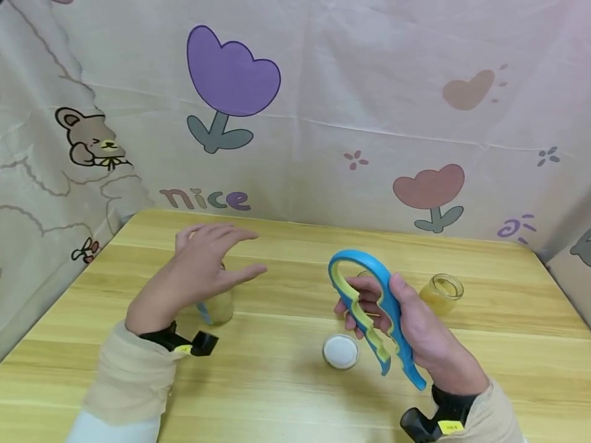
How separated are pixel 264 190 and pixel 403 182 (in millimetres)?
304

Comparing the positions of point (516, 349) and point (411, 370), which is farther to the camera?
point (516, 349)

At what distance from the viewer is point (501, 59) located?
39.2cm

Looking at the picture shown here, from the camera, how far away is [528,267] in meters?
0.629

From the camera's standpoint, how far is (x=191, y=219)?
0.726 meters

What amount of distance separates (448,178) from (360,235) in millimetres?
247

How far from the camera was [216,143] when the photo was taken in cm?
55.7

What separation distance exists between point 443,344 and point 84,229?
62.9cm

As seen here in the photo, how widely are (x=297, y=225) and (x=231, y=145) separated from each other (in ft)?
0.884

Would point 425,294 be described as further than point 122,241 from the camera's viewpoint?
No

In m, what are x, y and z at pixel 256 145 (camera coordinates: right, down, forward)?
(-0.073, -0.160, 0.551)

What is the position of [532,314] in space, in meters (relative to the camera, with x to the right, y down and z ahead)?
(0.480, 0.209, 0.535)

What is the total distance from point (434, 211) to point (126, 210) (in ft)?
2.347

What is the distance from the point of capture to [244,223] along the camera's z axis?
72.6cm

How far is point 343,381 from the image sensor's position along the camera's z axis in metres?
0.437

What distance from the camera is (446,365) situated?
274mm

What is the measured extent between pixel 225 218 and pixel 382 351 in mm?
510

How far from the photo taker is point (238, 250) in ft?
2.020

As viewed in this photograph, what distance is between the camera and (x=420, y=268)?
615mm

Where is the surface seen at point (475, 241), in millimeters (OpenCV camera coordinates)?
(467, 57, 698)

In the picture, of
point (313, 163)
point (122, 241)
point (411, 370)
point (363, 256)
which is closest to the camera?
point (363, 256)

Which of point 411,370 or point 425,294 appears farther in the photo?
point 425,294

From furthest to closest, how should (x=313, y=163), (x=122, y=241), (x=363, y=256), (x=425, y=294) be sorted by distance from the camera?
(x=122, y=241) → (x=313, y=163) → (x=425, y=294) → (x=363, y=256)
